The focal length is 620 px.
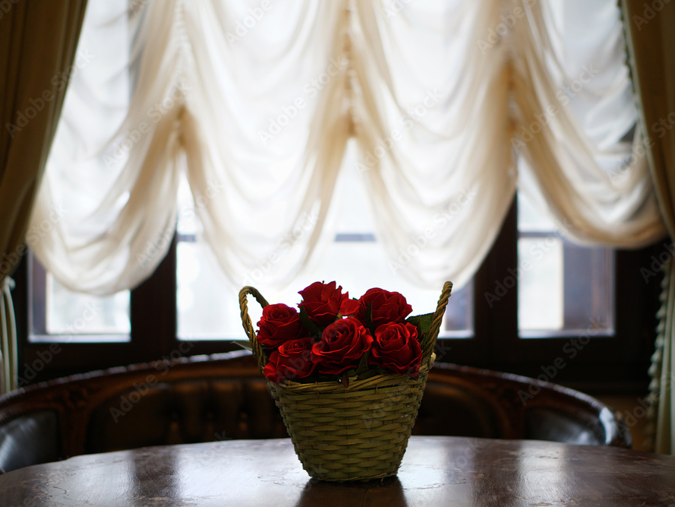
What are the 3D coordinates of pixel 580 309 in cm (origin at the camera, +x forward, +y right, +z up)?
(228, 90, -21)

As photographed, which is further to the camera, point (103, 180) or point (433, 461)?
point (103, 180)

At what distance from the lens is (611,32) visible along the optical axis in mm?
2139

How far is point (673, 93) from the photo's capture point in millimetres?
2047

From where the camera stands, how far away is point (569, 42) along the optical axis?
7.11 feet

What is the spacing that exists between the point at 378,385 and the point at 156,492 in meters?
0.43

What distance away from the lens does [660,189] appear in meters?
2.04

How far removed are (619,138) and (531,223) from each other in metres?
0.41

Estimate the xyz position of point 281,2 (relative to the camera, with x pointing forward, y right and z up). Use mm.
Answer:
(2101, -190, 850)

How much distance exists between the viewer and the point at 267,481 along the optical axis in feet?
3.60

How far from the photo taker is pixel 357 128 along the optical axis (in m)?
2.08

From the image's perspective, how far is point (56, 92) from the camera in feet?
6.47

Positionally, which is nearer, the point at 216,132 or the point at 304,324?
the point at 304,324

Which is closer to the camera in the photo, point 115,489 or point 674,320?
point 115,489

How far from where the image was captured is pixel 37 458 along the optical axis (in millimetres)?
1637

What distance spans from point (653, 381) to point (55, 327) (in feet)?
6.89

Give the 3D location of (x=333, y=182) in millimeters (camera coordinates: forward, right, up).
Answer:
(2061, -13, 235)

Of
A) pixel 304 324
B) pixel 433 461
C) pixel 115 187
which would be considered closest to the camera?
pixel 304 324

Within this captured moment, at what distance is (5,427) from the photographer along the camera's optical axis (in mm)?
1550

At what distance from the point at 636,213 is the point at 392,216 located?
858 millimetres

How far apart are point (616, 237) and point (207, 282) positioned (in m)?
1.43

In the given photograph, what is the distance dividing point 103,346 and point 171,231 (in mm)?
485

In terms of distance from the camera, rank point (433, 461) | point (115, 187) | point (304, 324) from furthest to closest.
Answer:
point (115, 187) > point (433, 461) > point (304, 324)
